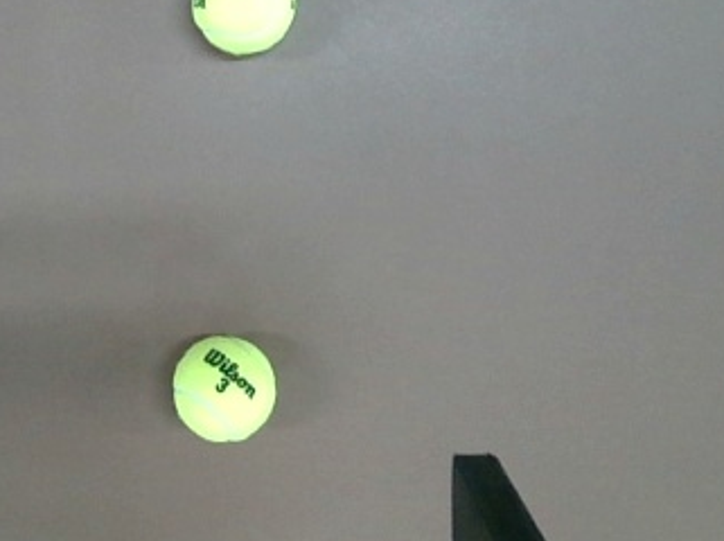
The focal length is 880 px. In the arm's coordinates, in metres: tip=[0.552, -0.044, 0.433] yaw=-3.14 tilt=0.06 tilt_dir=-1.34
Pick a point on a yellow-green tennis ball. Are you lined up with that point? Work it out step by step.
Yellow-green tennis ball: pixel (226, 388)
Where the gripper would land: (241, 207)
Gap right in the picture ≈ -0.009 m
Gap up in the picture ≈ -0.108 m
Picture right, in the arm's axes = (cos(yaw), sin(yaw)) = (cos(-3.14), sin(-3.14)) = (-1.000, -0.002)
Picture up, in the arm's axes = (-sin(yaw), cos(yaw)) = (0.002, -1.000)
Move = gap right × picture right + gap up × picture up = -0.009 × (-1.000, -0.002) + (-0.108) × (0.002, -1.000) = (0.009, 0.108) m
New position = tip + move = (0.552, -0.044) + (0.009, 0.108) = (0.561, 0.064) m
Distance to move = √(0.009² + 0.108²) = 0.108 m
Lined up (within 0.02 m)? 0.108 ≥ 0.02, so no
